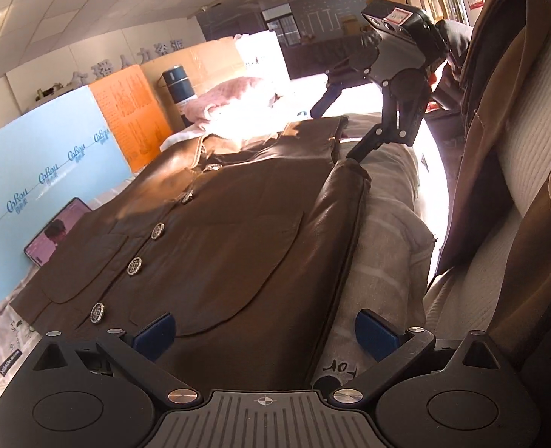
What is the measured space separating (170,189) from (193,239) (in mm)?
169

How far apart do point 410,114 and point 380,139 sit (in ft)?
0.136

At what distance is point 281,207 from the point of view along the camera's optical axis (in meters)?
0.238

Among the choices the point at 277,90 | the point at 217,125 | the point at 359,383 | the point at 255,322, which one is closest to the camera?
the point at 359,383

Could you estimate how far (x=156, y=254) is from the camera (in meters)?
0.263

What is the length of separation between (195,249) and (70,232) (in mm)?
305

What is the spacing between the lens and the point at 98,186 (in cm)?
52.3

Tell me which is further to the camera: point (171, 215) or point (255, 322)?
point (171, 215)

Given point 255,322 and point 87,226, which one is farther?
point 87,226

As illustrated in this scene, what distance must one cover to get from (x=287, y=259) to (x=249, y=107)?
0.514 m

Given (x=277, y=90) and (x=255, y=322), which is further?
(x=277, y=90)

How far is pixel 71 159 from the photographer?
0.457 m

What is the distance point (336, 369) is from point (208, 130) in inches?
21.53

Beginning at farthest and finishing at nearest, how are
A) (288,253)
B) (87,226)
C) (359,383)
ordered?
1. (87,226)
2. (288,253)
3. (359,383)

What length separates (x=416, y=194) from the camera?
0.308m

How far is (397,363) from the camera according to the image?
69 mm

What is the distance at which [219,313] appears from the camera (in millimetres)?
163

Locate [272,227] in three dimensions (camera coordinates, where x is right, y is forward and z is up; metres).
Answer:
(-0.002, 0.218, -0.003)

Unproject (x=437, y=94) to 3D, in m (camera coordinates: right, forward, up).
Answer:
(0.212, 0.298, 0.174)

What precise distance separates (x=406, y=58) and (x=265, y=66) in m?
0.991

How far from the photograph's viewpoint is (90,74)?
11.132 ft

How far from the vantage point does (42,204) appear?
0.386m

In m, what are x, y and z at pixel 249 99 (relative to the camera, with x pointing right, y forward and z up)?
(-0.056, 0.594, 0.283)
